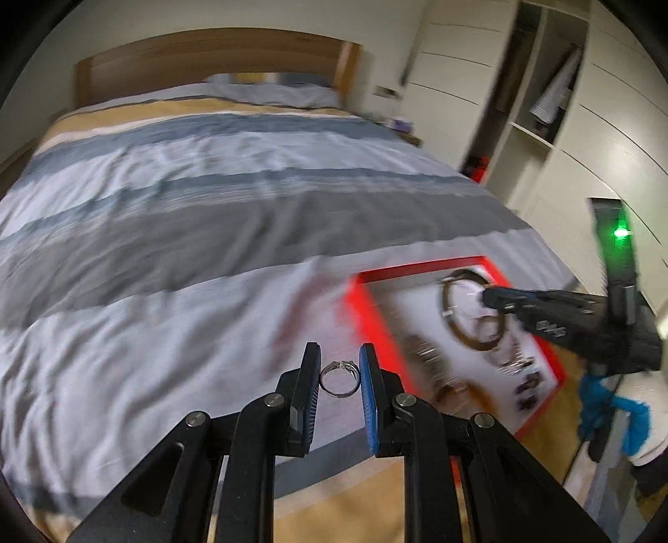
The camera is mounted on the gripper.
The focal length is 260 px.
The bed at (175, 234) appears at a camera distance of 0.27 m.
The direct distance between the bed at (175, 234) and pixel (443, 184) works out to 0.60 m.
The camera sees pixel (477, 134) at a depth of 1.22 m.
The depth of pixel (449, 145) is 1.40 m.
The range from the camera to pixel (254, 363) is 0.19 m.
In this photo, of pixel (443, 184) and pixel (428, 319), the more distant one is pixel (443, 184).
